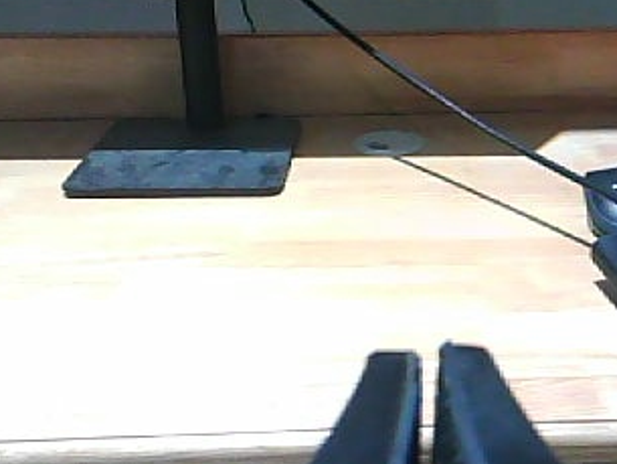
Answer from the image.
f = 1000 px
nearer to lens (pixel (71,94) / pixel (611,315)) - Pixel (611,315).
nearer to lens (pixel (478,181) / pixel (304,126)) - Pixel (478,181).
nearer to lens (pixel (500,331) / pixel (298,163)) - Pixel (500,331).
camera depth of pixel (138,157) - 875 mm.
